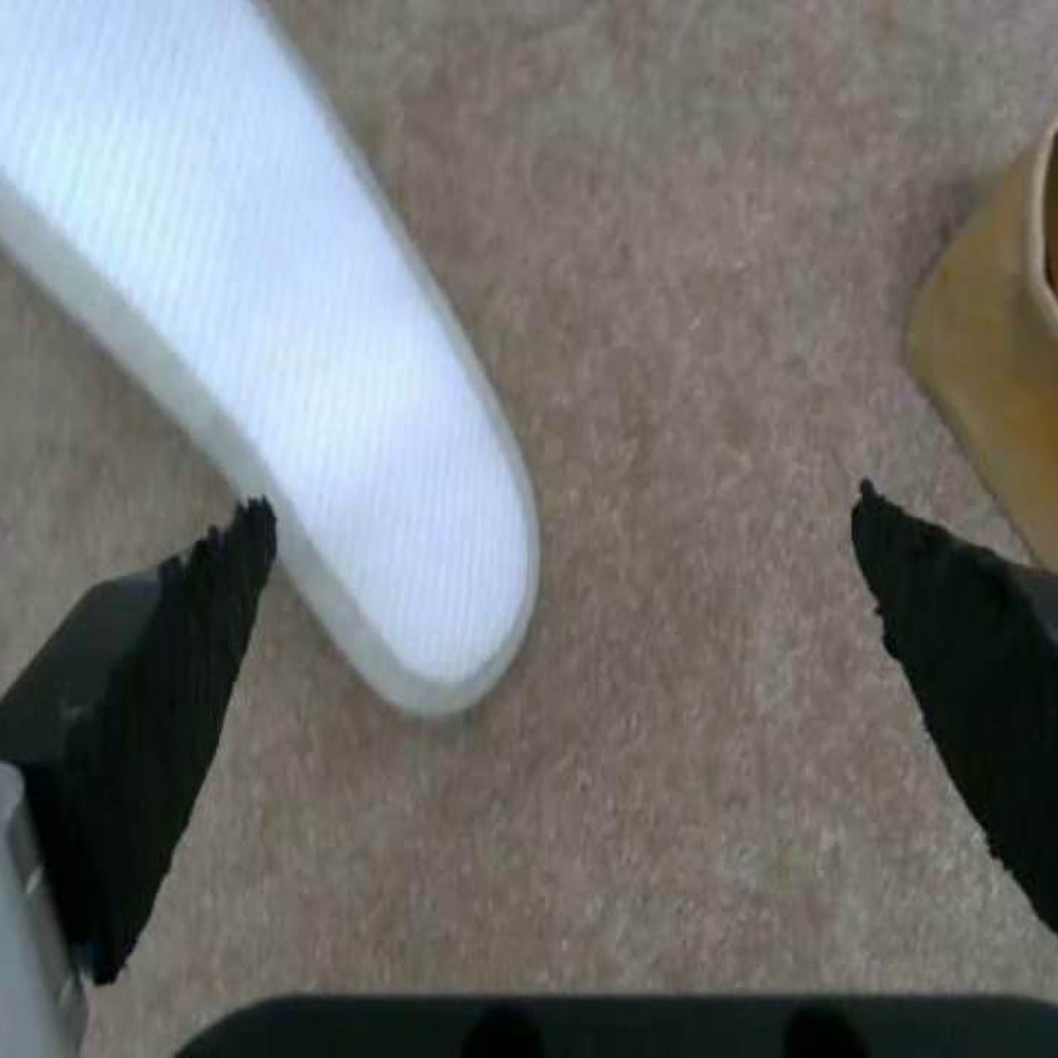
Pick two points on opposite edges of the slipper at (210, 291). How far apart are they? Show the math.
Actual size ≈ 9.4 cm
Endpoints: (122, 368), (364, 160)
Apparent size = sqrt((364 - 122)^2 + (368 - 160)^2) = 319 px
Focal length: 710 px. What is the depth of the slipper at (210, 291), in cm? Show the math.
Depth = focal length * actual size / apparent size = 710 * 9.4 / 319 = 20.9 cm
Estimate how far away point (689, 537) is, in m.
0.278
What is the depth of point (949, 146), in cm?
33.5
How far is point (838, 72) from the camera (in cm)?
32.0
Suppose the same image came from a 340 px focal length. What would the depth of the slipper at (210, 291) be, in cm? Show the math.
Depth = focal length * actual size / apparent size = 340 * 9.4 / 319 = 10.0 cm
